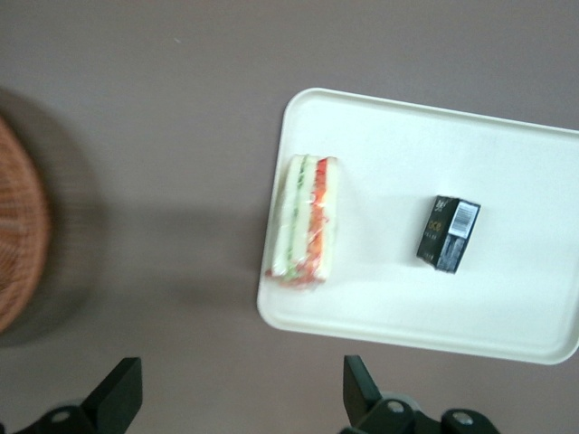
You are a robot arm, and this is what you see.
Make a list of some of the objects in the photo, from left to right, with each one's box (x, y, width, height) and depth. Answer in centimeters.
- brown wicker basket: [0, 118, 50, 214], 33.1 cm
- white tray: [258, 89, 321, 275], 40.4 cm
- wrapped sandwich: [268, 156, 69, 132], 32.1 cm
- small black box: [417, 196, 63, 77], 34.2 cm

